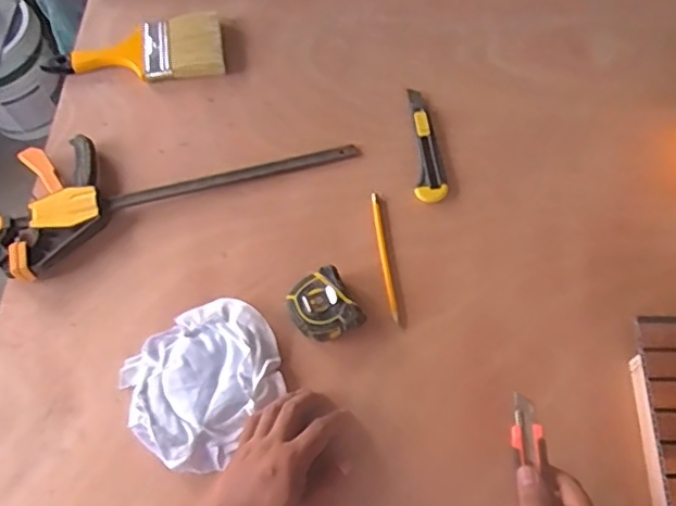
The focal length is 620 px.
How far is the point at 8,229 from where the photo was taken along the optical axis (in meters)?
0.741

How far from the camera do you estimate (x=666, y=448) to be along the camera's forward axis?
56.8 centimetres

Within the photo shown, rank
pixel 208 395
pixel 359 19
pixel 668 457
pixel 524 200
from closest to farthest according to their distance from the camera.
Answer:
pixel 668 457 → pixel 208 395 → pixel 524 200 → pixel 359 19

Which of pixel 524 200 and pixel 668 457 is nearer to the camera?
pixel 668 457

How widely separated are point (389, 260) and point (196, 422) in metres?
0.277

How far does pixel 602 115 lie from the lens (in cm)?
79.0

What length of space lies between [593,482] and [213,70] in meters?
0.676

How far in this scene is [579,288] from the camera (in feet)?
2.262

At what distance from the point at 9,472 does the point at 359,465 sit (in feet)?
1.186

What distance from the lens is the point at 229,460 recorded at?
0.625 meters

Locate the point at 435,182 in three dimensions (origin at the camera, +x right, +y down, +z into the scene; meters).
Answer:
(0.118, -0.085, 0.755)

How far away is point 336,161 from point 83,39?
1.450ft

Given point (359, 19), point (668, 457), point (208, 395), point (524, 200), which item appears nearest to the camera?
point (668, 457)

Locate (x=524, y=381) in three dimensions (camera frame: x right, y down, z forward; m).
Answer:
(0.195, 0.135, 0.643)

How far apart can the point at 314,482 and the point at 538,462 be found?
20.9cm

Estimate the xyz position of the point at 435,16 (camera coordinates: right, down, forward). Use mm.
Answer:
(134, -325, 865)

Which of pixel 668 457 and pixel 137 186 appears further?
pixel 137 186

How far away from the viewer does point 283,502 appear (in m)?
0.562

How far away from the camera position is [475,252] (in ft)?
2.333

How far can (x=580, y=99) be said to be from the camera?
80.1 centimetres

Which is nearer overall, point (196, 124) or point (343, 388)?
point (343, 388)

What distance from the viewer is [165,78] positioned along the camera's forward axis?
0.843m

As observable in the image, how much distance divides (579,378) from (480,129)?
33.0 centimetres
